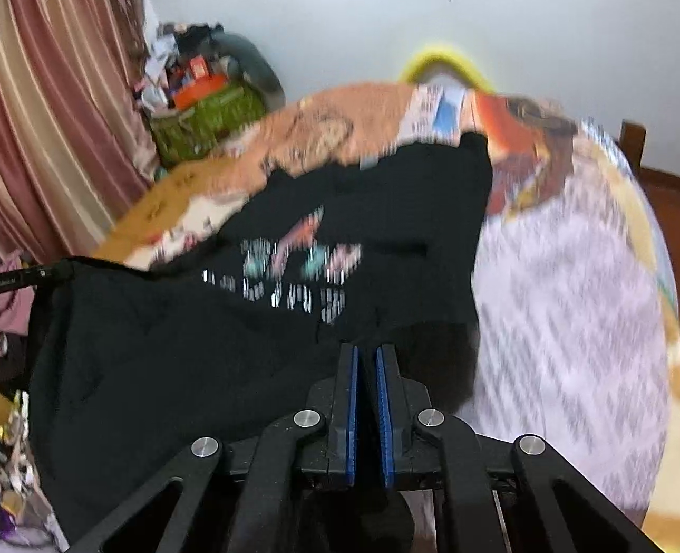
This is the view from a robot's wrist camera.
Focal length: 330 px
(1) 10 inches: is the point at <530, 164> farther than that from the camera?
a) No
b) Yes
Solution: b
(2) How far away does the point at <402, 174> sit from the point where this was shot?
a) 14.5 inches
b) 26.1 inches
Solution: a
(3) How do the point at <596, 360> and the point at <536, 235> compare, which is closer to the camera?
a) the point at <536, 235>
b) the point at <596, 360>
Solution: b
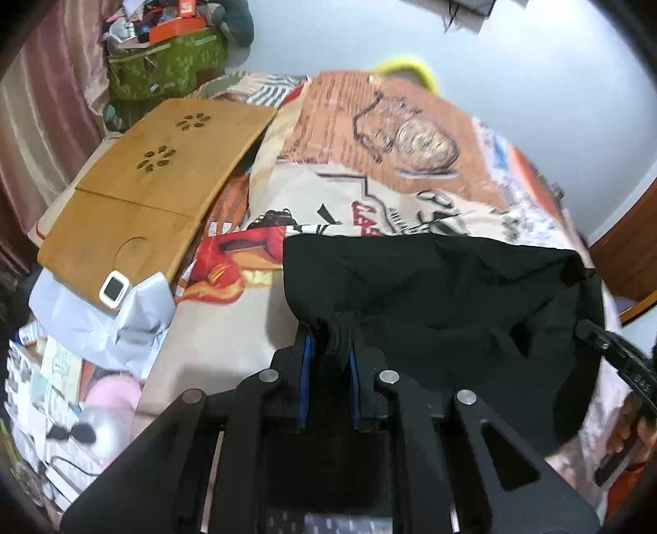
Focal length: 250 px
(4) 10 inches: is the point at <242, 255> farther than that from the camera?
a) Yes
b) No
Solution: b
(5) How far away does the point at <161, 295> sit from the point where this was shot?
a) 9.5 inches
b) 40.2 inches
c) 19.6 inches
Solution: a
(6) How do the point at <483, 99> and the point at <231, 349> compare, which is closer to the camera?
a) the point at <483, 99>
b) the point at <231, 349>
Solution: b
